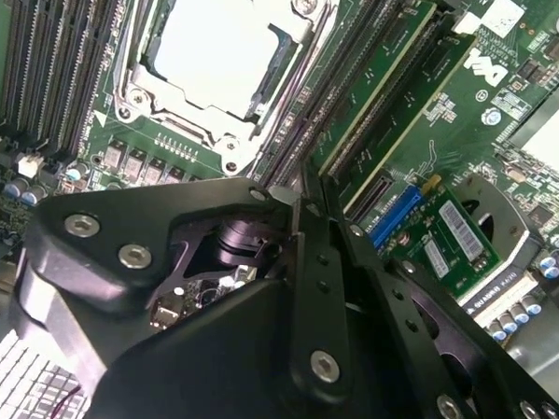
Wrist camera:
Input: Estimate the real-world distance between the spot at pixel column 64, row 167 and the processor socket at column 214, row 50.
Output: ~97 millimeters.
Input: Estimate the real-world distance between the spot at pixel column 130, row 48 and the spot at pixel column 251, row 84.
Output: ~54 millimeters.
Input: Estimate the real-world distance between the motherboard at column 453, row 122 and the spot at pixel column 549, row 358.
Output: ~155 millimeters.
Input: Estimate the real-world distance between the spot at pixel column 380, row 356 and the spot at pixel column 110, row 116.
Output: ~159 millimeters.
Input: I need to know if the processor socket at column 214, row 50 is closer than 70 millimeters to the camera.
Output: No.
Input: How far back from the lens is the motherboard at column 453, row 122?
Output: ~169 millimeters.
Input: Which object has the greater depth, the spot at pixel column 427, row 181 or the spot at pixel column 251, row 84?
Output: The spot at pixel column 427, row 181.
